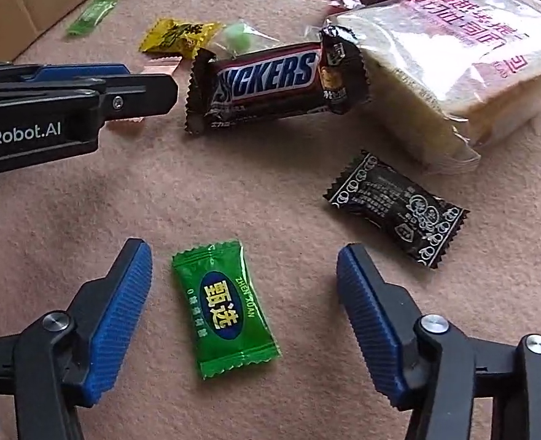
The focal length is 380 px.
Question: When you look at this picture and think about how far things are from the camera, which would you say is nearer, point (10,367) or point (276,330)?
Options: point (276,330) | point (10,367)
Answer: point (10,367)

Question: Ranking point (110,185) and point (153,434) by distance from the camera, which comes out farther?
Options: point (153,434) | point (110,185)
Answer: point (110,185)

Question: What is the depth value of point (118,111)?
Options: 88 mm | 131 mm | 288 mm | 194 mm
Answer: 131 mm

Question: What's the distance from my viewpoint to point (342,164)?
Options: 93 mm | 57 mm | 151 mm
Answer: 151 mm

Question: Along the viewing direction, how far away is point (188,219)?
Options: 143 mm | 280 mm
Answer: 143 mm

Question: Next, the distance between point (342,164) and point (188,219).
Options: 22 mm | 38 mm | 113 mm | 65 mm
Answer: 65 mm

